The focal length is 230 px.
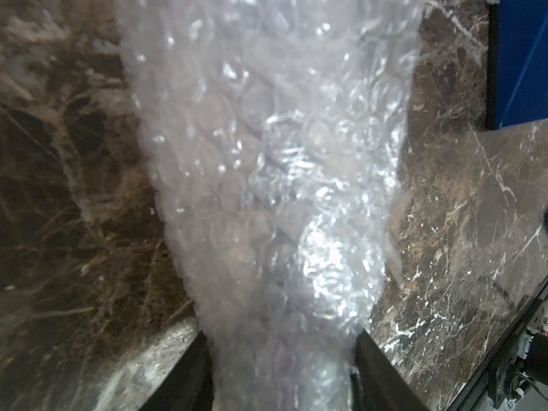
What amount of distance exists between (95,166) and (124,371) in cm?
8.1

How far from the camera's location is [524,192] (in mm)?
314

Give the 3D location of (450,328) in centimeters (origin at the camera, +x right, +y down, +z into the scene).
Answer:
(19.4, 12.7, 24.5)

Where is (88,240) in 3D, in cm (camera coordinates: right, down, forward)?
(-7.1, 1.3, 9.1)

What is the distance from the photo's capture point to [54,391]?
9.1 cm

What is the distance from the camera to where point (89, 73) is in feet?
0.283

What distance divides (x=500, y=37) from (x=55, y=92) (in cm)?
35.0

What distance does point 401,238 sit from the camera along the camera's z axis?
7.33 inches

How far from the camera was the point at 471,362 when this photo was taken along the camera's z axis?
0.284 metres

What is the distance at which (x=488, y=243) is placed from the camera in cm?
27.2

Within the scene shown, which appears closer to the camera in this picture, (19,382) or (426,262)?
(19,382)

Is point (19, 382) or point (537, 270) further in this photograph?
point (537, 270)

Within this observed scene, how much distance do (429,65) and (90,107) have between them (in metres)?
0.227

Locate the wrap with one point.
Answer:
[275,178]

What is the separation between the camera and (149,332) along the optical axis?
10.4cm

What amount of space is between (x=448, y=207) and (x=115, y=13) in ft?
0.895

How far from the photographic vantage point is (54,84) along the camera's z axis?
0.082m

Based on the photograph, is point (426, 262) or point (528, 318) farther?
point (528, 318)
